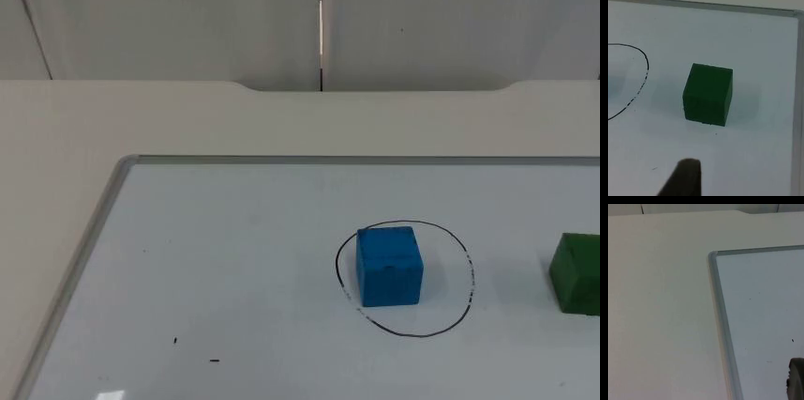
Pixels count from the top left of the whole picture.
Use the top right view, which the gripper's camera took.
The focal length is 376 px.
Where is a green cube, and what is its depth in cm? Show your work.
Pixel: (709, 94)
Edges: (702, 123), (712, 66)
Size in the image = sqrt((712 - 702)**2 + (123 - 66)**2) = 58 px
Actual size ~ 6.8 cm
Distance from the camera = focal length * actual size / size in the image = 376 * 6.8 / 58 = 44.1 cm
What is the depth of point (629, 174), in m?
0.400
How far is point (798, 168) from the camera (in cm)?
39.9
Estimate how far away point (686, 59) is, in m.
0.513
